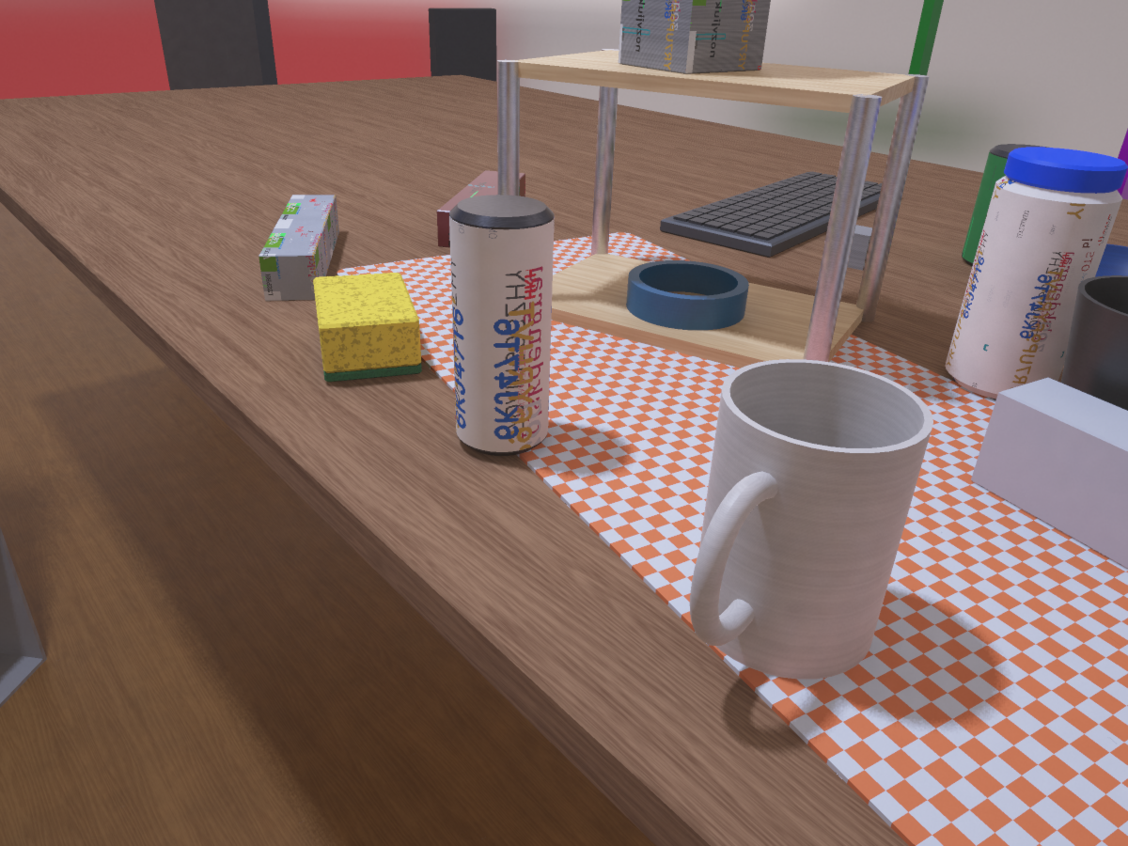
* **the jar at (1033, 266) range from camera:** 50.3 centimetres
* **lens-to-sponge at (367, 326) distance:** 52.7 centimetres
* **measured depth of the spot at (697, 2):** 52.1 centimetres
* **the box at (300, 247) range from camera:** 67.0 centimetres
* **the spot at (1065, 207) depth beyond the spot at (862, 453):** 20.8 centimetres
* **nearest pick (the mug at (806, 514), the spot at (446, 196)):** The mug at (806, 514)
